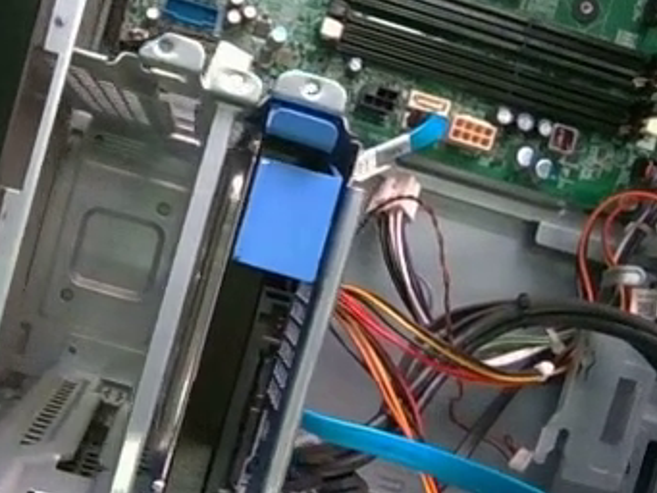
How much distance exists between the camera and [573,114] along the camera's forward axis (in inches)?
13.41

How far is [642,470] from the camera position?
36.5 cm

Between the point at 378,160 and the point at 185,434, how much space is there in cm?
13.5

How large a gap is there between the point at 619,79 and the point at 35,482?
11.09 inches

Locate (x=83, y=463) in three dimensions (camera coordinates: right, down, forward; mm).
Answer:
(-75, 67, 226)

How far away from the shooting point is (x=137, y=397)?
18.5 centimetres

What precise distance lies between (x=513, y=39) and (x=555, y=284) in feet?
0.363

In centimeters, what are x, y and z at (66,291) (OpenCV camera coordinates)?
(-11.6, 2.0, 32.5)

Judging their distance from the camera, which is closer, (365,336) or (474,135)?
(365,336)

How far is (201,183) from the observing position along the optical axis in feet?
0.606

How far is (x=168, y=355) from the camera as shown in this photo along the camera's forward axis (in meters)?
0.185

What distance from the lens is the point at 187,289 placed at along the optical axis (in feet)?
0.610

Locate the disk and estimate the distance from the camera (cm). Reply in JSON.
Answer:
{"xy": [226, 395], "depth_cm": 19.0}

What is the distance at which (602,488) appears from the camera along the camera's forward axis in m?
0.311

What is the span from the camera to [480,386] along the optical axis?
360 mm

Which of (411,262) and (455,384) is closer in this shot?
(411,262)

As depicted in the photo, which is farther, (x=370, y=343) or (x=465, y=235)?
(x=465, y=235)

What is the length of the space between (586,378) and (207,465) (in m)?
0.176
